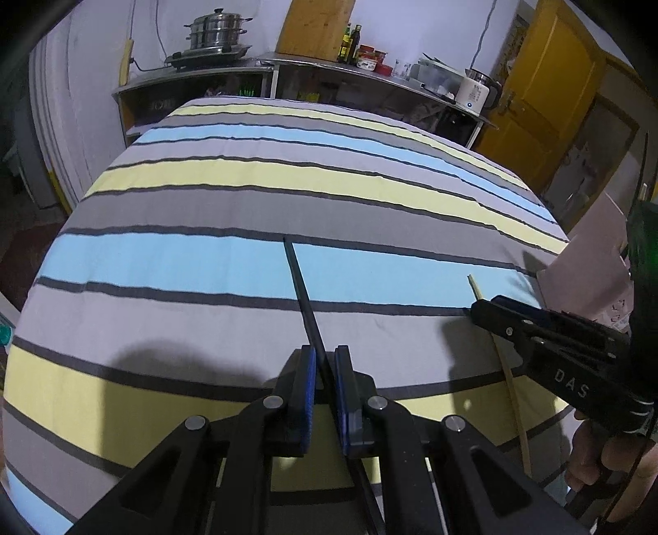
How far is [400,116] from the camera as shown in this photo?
3.826 ft

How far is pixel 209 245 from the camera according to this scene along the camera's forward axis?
15.1 centimetres

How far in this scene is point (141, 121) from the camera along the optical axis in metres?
0.769

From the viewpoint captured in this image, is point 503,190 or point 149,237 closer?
point 149,237

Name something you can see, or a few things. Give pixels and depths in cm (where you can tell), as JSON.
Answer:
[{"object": "striped cloth", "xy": [246, 215], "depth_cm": 17.2}, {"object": "wooden chopstick", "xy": [509, 375], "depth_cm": 13.8}, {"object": "black chopstick", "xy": [302, 295], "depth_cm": 14.6}, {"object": "yellow door", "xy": [543, 94]}, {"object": "steamer pot", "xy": [217, 34]}]

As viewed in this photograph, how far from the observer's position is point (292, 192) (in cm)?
19.6

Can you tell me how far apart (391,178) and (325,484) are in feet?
0.870

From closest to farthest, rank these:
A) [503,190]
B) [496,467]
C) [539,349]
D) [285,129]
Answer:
1. [496,467]
2. [539,349]
3. [285,129]
4. [503,190]

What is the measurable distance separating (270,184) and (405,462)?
207mm

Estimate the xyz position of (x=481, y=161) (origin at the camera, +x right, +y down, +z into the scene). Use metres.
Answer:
(0.320, -0.259, 0.400)

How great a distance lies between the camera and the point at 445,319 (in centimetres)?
15.7

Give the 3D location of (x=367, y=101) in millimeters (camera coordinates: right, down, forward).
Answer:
(232, -1033, 1110)

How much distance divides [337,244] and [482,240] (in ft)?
0.521

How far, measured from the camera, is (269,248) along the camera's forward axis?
0.525ft

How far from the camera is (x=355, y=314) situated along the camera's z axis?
146mm

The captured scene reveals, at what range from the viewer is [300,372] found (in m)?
0.096

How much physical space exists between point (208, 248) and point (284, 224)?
5.6 centimetres

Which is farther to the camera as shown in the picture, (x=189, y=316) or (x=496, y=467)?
(x=189, y=316)
